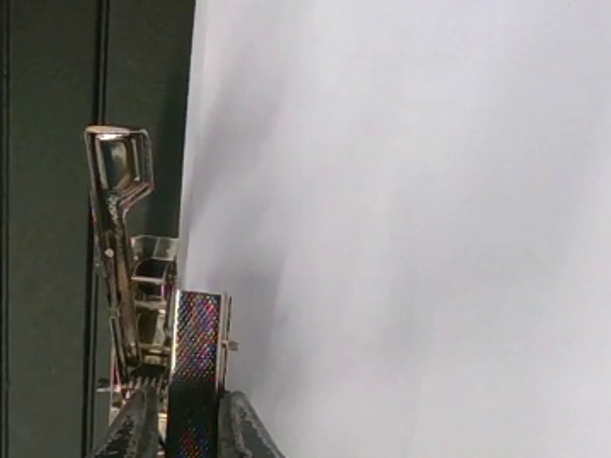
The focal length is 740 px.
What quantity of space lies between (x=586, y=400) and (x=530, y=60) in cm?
7.2

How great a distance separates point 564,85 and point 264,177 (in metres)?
0.061

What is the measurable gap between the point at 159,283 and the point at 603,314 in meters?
0.093

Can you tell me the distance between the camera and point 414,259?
0.157m

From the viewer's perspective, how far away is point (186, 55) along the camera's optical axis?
150 mm

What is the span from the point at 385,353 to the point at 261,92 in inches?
2.39

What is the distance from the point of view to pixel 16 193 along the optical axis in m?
0.150

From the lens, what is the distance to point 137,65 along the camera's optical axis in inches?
5.87

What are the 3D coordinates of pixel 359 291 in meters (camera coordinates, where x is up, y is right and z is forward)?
(-0.014, 0.011, 0.158)

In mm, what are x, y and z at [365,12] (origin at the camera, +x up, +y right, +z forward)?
(41, 11, 150)

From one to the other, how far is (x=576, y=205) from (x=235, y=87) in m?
0.073

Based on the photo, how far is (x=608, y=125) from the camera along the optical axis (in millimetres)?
155

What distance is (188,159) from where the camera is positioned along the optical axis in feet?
0.499

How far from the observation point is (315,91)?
152 millimetres

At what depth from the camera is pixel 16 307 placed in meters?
0.154

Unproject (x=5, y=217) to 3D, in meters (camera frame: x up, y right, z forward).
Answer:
(0.003, -0.064, 0.151)

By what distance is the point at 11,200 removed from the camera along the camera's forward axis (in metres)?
0.150
